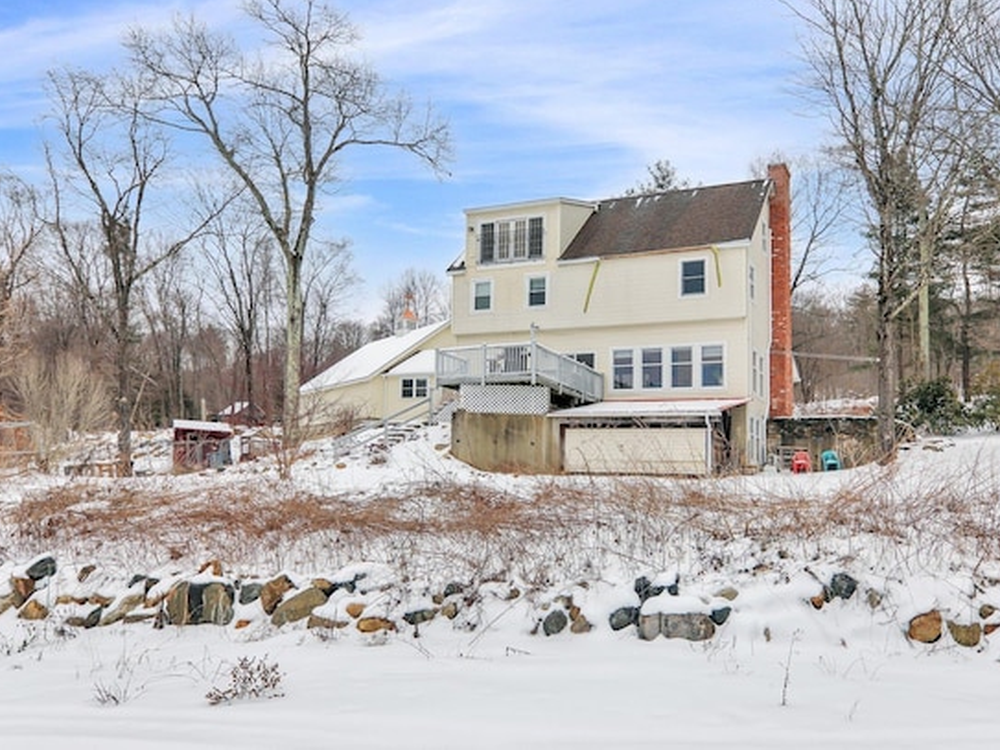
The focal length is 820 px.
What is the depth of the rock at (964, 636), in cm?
669.5
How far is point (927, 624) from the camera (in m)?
6.758
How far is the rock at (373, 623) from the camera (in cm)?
734.4
